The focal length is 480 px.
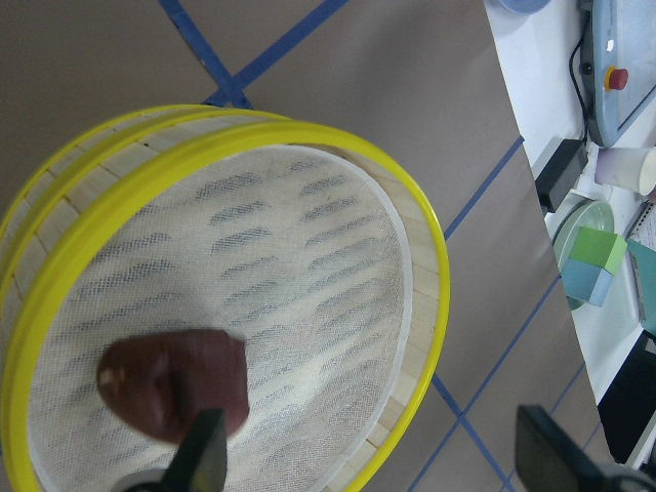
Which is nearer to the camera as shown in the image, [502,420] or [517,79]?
[517,79]

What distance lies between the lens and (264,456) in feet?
0.93

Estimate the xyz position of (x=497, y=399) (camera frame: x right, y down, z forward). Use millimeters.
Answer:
(222, 201, 631)

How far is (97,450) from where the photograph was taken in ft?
0.71

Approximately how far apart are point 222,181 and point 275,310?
81 mm

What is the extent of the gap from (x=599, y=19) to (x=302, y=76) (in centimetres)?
52.1

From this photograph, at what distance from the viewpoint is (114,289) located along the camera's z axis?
201 mm

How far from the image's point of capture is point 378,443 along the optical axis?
292 mm

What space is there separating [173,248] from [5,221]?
0.09 meters

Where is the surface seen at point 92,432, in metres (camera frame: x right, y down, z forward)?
(-0.107, 0.083, 0.213)

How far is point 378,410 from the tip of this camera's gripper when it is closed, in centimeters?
15.0

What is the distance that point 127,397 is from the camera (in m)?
0.20

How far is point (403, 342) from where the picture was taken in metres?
0.30

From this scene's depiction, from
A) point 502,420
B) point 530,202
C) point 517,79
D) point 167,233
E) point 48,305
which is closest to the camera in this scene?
point 48,305

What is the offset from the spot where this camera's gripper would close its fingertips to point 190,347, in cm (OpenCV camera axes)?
(-7.6, -1.2, 5.4)

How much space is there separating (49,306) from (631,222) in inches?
42.45

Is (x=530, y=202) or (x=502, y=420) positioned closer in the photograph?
(x=530, y=202)

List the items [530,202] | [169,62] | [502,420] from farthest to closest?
[502,420]
[530,202]
[169,62]

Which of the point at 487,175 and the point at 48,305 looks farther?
the point at 487,175

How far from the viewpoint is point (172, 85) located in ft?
0.90

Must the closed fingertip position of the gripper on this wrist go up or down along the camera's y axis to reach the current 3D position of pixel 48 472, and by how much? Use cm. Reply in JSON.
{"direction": "down", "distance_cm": 3.8}

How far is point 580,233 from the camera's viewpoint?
861 mm

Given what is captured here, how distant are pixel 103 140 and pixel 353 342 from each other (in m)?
0.18

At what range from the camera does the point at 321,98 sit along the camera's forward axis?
1.109ft

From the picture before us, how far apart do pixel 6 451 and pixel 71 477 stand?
5.3cm

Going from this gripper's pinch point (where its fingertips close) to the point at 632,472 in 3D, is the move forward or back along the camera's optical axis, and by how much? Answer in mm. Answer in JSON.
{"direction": "back", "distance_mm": 27}

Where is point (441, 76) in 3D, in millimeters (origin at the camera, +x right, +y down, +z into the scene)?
(94, -146, 404)
